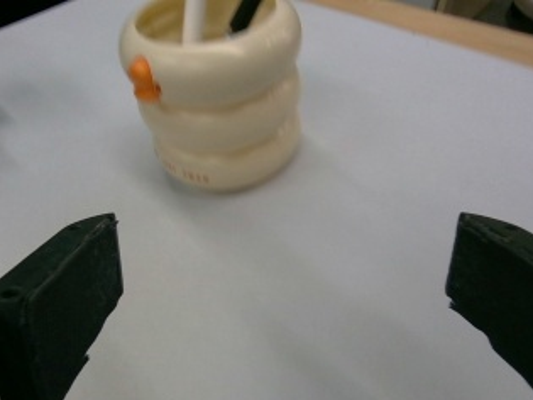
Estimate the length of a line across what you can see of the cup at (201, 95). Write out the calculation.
Physical size ≈ 9.1 cm
Edge pixels: (136, 95), (298, 95)
Size in the image = 298 − 136 = 162 px
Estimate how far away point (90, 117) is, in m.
0.314
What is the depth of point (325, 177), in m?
0.246
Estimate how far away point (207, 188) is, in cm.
24.8
